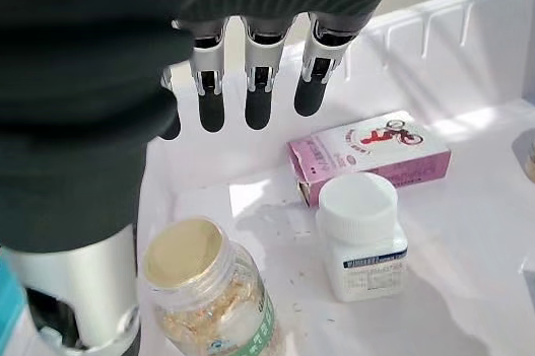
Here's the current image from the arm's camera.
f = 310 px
What distance is there between the white pill bottle near 362,236 and the pink box near 370,155?
Options: 11.3 centimetres | 20.9 centimetres
11.3 centimetres
How big is the white pill bottle near 362,236 along its longest side?
Options: 7.5 centimetres | 37.5 centimetres | 12.8 centimetres | 21.9 centimetres
7.5 centimetres
whats closer to the camera the white pill bottle near 362,236 or the pink box near 370,155
Options: the pink box | the white pill bottle
the white pill bottle
gripper aperture needed for the white pill bottle near 362,236?
Options: 18.2 centimetres | 38.1 centimetres | 8.7 centimetres | 4.1 centimetres
4.1 centimetres
What's the tan lid near 184,253's width?
Options: 3.4 centimetres | 1.8 centimetres
3.4 centimetres
